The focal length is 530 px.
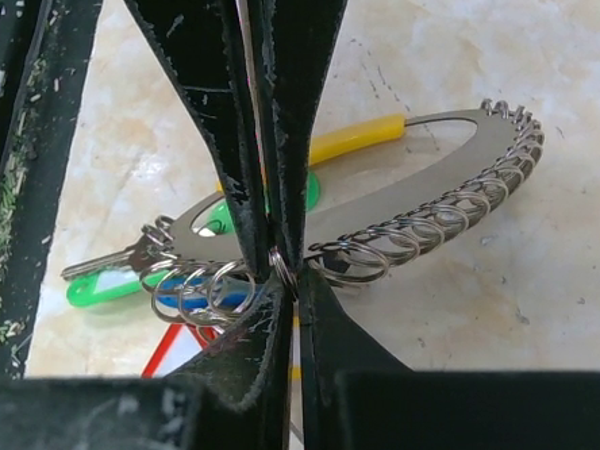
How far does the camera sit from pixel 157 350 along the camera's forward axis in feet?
0.661

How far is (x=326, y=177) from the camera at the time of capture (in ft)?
0.716

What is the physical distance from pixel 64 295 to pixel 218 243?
0.261ft

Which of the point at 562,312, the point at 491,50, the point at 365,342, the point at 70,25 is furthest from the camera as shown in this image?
the point at 70,25

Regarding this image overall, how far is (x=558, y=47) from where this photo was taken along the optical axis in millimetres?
227

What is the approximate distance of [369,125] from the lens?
0.218 m

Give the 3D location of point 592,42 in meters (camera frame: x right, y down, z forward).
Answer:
(0.129, -0.081, 0.226)

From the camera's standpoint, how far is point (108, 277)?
0.670 feet

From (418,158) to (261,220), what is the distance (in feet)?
0.393

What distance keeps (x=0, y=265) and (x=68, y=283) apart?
4.8 cm

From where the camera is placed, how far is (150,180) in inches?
8.94

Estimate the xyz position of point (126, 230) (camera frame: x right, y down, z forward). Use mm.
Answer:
(-71, 2, 220)

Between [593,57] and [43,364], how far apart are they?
0.851 ft

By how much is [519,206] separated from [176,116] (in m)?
0.150

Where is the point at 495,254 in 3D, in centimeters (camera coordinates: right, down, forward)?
(7.4, 1.1, 19.9)

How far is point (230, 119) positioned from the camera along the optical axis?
0.093 meters

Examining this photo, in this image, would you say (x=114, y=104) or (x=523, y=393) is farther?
(x=114, y=104)

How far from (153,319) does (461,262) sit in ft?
0.393

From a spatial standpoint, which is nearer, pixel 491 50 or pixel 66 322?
pixel 66 322

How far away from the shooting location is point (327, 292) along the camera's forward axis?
124mm

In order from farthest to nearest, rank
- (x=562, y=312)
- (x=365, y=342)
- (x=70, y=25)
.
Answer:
(x=70, y=25), (x=562, y=312), (x=365, y=342)

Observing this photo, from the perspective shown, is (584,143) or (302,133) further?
(584,143)

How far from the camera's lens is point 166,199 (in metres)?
0.223
